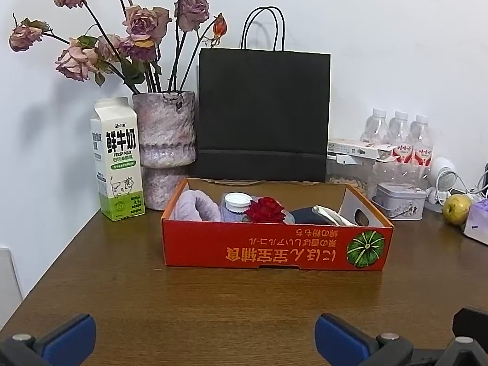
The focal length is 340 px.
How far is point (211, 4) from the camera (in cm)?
62.9
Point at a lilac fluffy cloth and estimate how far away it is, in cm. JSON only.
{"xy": [196, 206], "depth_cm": 50.8}
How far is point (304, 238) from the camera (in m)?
0.449
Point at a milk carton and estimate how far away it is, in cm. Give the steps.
Position in the image: (117, 160)
Endpoints: (111, 98), (123, 219)
Size in pixels = sqrt((123 - 111)**2 + (219 - 98)**2) = 122 px
Physical size ~ 23.4 cm
Depth = focal length * physical size / size in pixels = 340 * 23.4 / 122 = 65.2 cm
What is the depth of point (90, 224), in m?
0.633
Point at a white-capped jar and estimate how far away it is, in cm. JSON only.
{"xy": [236, 204], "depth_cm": 50.8}
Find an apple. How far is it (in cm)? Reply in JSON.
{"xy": [456, 210], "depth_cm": 59.8}
